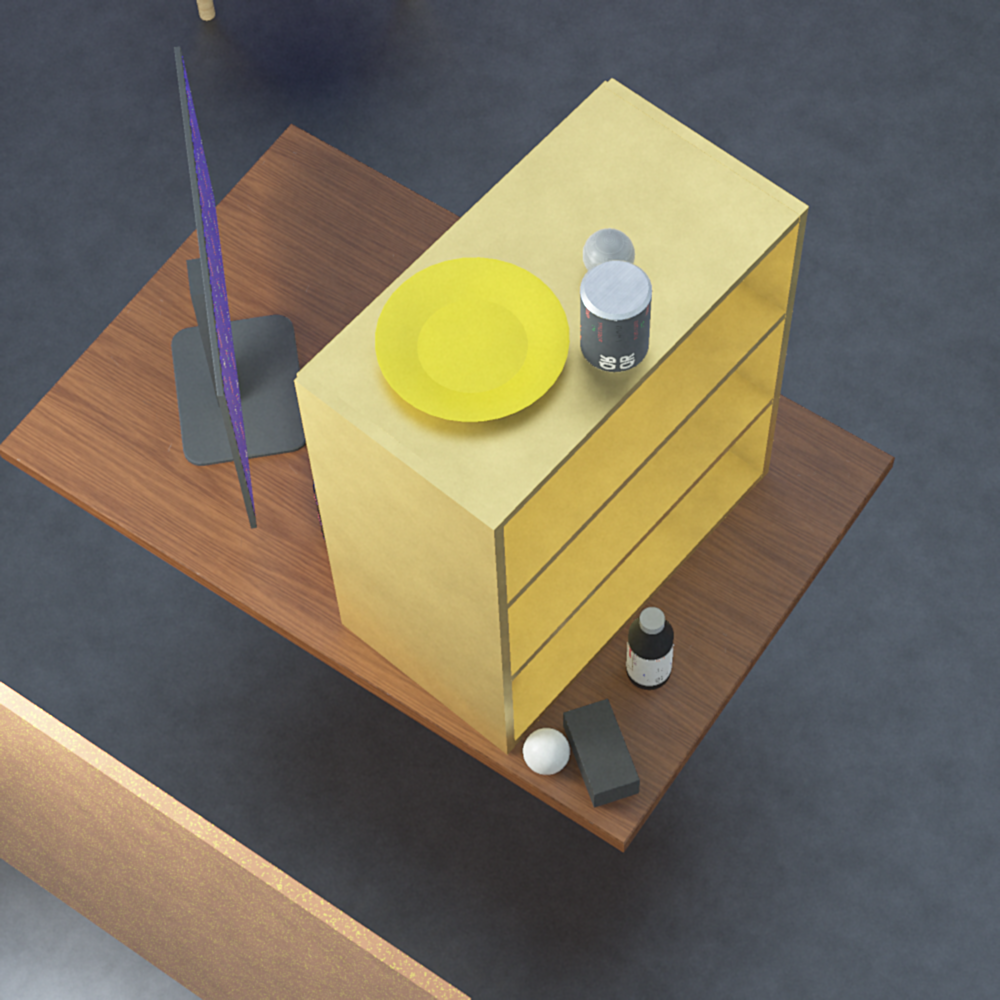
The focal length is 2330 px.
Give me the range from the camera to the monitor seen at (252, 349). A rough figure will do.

3.2 metres or so.

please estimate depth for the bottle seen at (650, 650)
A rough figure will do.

Close to 2.9 metres.

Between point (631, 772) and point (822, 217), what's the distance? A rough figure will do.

1.5 metres or so.

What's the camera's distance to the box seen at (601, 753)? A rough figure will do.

Estimated at 2.9 metres.

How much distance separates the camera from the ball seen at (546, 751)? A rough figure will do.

Somewhere near 2.9 metres.

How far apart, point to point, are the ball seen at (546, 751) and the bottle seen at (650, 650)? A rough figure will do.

Around 0.2 metres, point to point.

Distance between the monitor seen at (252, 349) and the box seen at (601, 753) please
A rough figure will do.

They're about 0.8 metres apart.

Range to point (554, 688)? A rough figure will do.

2.9 metres.

